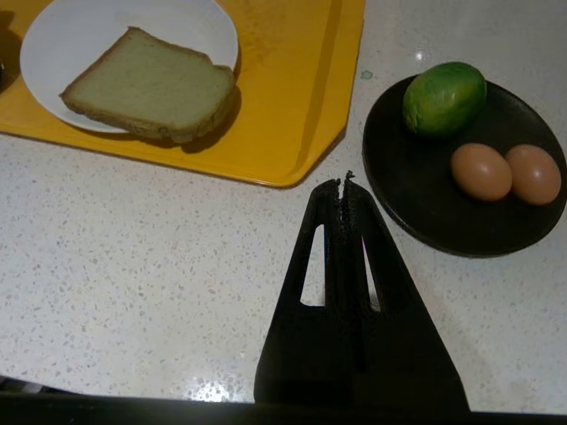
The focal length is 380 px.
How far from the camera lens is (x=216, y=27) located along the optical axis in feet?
1.315

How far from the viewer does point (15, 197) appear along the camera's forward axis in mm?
337

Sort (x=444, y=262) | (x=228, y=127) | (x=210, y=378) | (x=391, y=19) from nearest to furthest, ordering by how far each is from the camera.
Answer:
(x=210, y=378)
(x=444, y=262)
(x=228, y=127)
(x=391, y=19)

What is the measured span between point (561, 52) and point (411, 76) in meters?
0.201

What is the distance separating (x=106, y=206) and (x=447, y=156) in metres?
0.314

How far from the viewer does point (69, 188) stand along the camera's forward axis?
1.123 ft

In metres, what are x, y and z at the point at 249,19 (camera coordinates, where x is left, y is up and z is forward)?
(0.038, 0.217, 0.430)

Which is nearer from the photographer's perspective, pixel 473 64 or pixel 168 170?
pixel 168 170

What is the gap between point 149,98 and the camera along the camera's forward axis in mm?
345

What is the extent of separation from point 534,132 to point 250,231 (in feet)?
0.971

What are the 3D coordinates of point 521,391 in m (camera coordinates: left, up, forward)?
(-0.184, -0.138, 0.282)

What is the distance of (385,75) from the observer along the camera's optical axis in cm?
40.4

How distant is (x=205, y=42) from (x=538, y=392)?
1.422 feet

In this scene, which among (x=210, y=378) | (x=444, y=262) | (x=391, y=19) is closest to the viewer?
(x=210, y=378)

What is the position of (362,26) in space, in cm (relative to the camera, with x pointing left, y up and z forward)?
(-9.0, 21.2, 43.1)

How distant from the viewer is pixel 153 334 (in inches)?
11.61

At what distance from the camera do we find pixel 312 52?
1.357 ft

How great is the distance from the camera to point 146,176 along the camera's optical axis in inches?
13.73

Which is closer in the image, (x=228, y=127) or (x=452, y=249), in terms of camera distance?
(x=452, y=249)

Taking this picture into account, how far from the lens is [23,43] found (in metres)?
0.381

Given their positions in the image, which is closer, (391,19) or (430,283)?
(430,283)

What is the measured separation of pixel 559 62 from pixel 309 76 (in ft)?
0.960

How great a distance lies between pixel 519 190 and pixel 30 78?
462 millimetres
